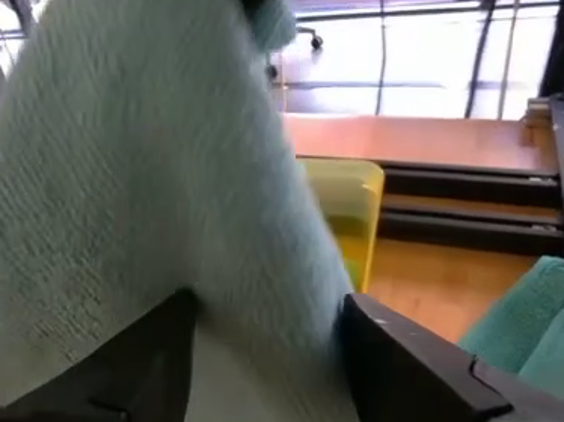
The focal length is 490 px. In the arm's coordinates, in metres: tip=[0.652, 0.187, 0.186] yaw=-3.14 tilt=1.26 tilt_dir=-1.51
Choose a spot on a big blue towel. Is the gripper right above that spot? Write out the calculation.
Big blue towel: at (130, 198)
Spot straight below the gripper: (272, 317)
Error right in the image ≈ -0.026 m
Error up in the image ≈ 0.012 m
Image right, in the arm's axes = (cos(yaw), sin(yaw)) = (cos(-3.14), sin(-3.14)) = (-1.000, -0.002)
Image up, in the arm's axes = (-sin(yaw), cos(yaw)) = (0.002, -1.000)
Move = error right * image right + error up * image up = -0.026 * (-1.000, -0.002) + 0.012 * (0.002, -1.000) = (0.026, -0.012) m
New position = tip + move = (0.652, 0.187) + (0.026, -0.012) = (0.678, 0.175) m
Distance to move = sqrt(0.026^2 + (-0.012)^2) = 0.029 m
Lined up (within 0.02 m)? 0.029 >= 0.02, so no
